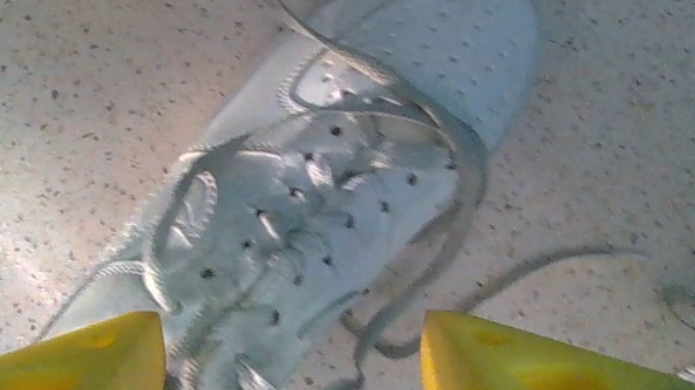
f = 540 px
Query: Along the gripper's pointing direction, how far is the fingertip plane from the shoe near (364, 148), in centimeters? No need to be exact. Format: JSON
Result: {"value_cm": 9}
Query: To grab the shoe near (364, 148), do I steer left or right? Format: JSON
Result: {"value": "right"}
